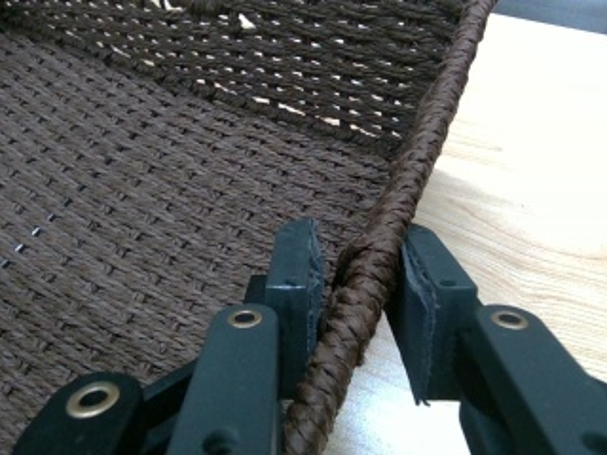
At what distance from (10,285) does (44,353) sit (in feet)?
0.15

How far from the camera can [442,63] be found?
155 mm

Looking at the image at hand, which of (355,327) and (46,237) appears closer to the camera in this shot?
(355,327)

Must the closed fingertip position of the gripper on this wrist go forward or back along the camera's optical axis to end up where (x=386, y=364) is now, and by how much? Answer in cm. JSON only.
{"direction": "forward", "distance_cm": 7.9}

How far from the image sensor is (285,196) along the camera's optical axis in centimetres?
23.4

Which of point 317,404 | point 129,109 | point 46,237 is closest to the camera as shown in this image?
point 317,404

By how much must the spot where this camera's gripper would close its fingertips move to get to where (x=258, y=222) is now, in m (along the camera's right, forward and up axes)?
(-0.036, 0.112, 0.009)

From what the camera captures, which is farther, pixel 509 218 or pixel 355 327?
pixel 509 218

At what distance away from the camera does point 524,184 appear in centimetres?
25.1

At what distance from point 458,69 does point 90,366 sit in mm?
194

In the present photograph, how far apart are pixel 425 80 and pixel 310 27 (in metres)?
0.07

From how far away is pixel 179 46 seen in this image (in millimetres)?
270

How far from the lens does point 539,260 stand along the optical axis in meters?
0.22

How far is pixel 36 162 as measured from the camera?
258mm

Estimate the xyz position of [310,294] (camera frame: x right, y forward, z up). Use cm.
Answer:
(0.1, 7.8, -1.3)

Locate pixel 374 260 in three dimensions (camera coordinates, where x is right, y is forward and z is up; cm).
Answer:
(1.5, 8.8, -0.7)

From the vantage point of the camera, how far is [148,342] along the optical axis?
188 mm

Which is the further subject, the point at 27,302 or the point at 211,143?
the point at 211,143

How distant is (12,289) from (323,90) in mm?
195

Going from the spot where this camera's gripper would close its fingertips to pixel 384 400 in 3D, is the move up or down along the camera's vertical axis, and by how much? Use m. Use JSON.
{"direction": "down", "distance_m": 0.071}

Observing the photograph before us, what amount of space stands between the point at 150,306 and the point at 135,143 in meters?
0.12

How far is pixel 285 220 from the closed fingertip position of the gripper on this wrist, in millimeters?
114

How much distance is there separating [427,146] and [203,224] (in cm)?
14.1

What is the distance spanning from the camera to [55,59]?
0.31 metres

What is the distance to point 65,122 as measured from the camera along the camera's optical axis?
27.7 centimetres

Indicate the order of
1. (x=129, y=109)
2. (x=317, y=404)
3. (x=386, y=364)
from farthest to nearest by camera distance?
(x=129, y=109) > (x=386, y=364) > (x=317, y=404)

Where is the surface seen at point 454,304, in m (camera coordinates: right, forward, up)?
(0.027, 0.074, -0.014)
